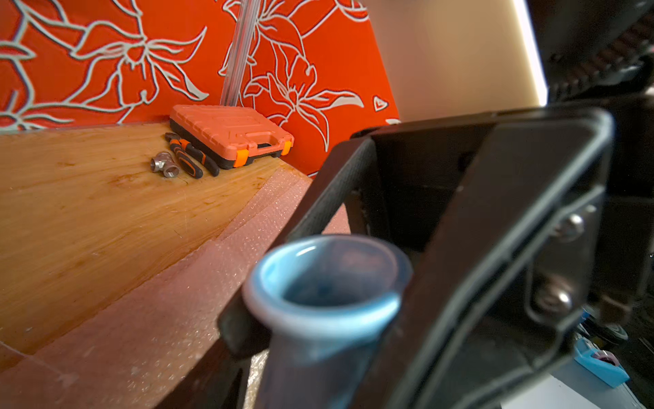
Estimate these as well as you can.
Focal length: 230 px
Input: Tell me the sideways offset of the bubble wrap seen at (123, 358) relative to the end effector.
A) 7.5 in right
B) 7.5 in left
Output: B) 7.5 in left
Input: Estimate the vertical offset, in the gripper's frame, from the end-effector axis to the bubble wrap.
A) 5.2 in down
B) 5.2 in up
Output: A) 5.2 in down
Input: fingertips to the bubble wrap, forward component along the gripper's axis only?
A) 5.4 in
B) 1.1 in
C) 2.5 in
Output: C) 2.5 in
